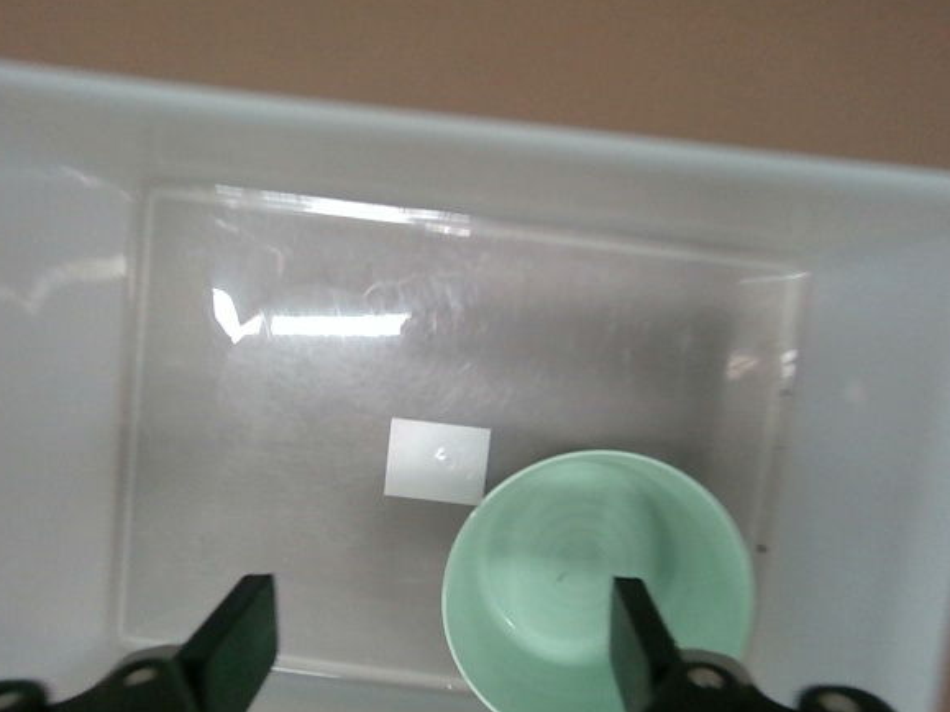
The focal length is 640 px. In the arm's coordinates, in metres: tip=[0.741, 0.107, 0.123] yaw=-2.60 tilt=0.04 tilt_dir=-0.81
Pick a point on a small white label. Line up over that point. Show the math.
Small white label: pixel (435, 460)
Going straight down, the gripper lands at: (463, 506)
Offset right in the image ~ -0.011 m
Offset up in the image ~ 0.022 m
Image right, in the arm's axes = (cos(yaw), sin(yaw)) = (cos(-2.60), sin(-2.60)) = (-0.857, -0.516)
Image up, in the arm's axes = (-sin(yaw), cos(yaw)) = (0.516, -0.857)
Move = offset right * image right + offset up * image up = -0.011 * (-0.857, -0.516) + 0.022 * (0.516, -0.857) = (0.021, -0.013) m
New position = tip + move = (0.741, 0.107) + (0.021, -0.013) = (0.762, 0.094) m
Length of the move = sqrt(0.021**2 + (-0.013)**2) = 0.025 m
Already lined up (within 0.02 m)? 0.025 >= 0.02, so no
